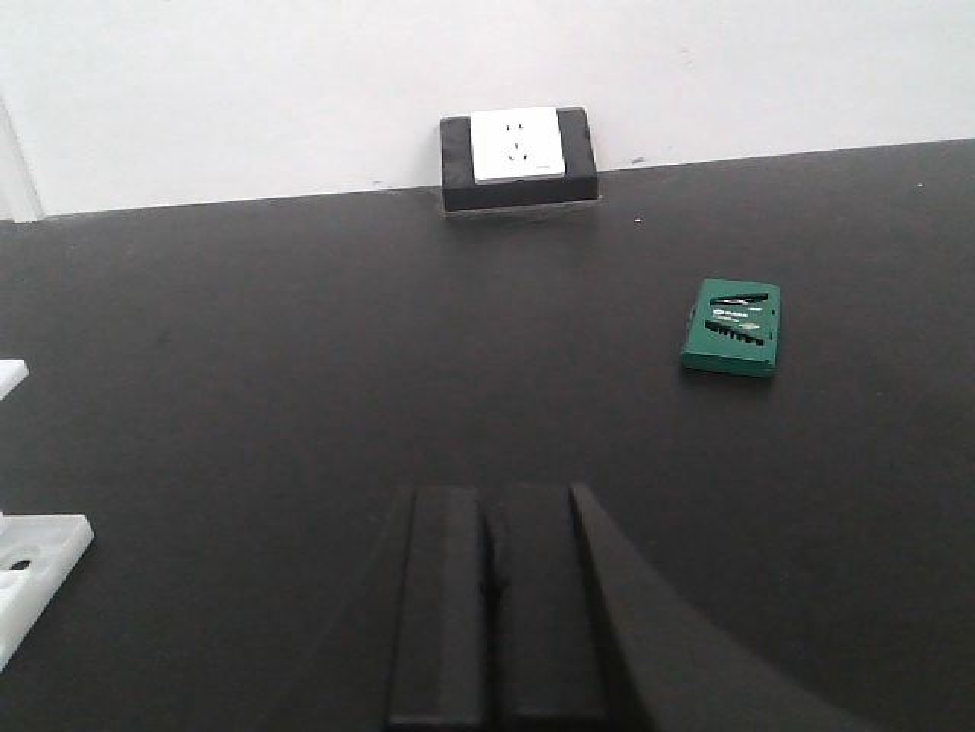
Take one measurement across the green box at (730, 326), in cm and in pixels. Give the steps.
Physical size ≈ 5.3 cm
Endpoints: (688, 323), (779, 331)
Size in pixels = √((779 − 688)² + (331 − 323)²) = 91 px
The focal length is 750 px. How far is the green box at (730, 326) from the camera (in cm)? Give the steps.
Distance = focal length × physical size / size in pixels = 750 × 5.3 / 91 = 43.7 cm
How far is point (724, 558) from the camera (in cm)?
31.7
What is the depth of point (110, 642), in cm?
30.2
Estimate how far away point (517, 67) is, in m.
0.741
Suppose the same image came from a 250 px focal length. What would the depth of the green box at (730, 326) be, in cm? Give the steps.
Distance = focal length × physical size / size in pixels = 250 × 5.3 / 91 = 14.6 cm
